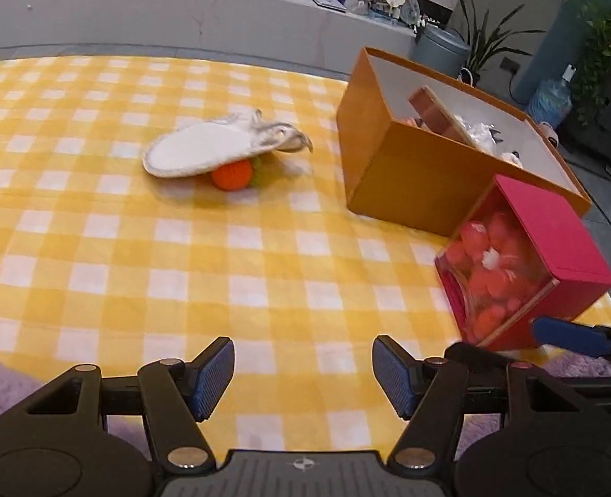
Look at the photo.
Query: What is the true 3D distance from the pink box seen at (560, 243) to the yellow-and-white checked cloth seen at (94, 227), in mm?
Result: Roughly 379 mm in a straight line.
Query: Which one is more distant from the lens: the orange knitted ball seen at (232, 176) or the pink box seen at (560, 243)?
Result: The orange knitted ball is further away.
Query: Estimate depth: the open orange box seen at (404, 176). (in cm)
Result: The open orange box seen at (404, 176) sits about 35.3 cm away.
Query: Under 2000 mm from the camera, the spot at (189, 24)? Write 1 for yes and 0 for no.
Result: 1
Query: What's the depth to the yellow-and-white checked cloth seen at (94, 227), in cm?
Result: Approximately 28.2 cm.
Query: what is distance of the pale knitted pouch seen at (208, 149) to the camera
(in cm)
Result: Depth: 34.3 cm.
